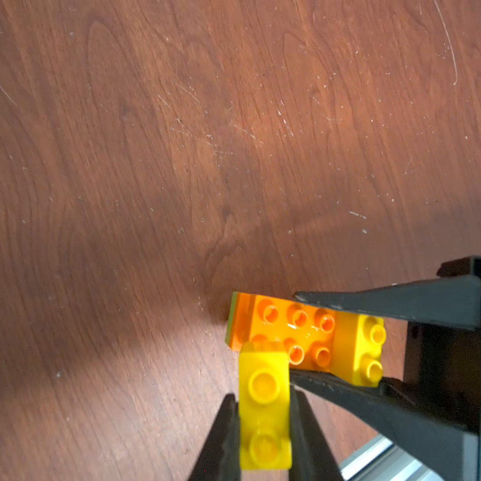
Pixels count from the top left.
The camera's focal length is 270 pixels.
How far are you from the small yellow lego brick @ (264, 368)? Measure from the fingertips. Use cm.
2.4 cm
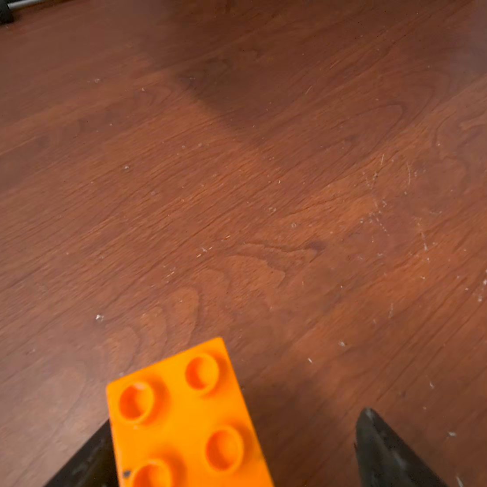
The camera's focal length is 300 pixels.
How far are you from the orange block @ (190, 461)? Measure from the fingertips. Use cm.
3.7 cm
